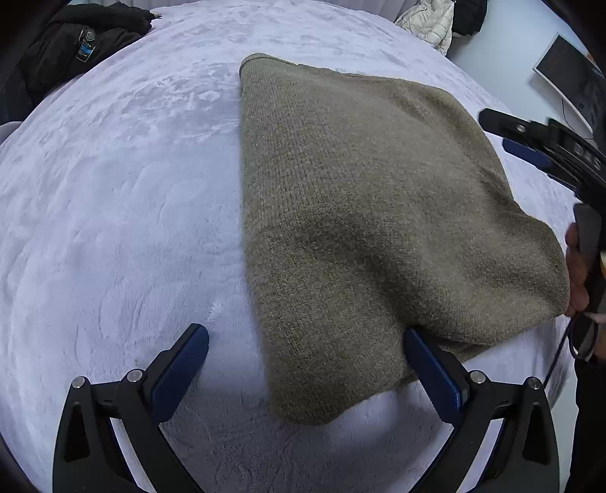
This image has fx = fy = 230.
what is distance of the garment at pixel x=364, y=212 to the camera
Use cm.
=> Depth: 9.1 cm.
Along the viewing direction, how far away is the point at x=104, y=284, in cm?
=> Close to 9.4 cm.
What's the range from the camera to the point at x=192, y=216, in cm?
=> Approximately 12.2 cm.
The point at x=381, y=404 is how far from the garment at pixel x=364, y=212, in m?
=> roughly 0.094 m
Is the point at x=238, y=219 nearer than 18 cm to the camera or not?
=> yes
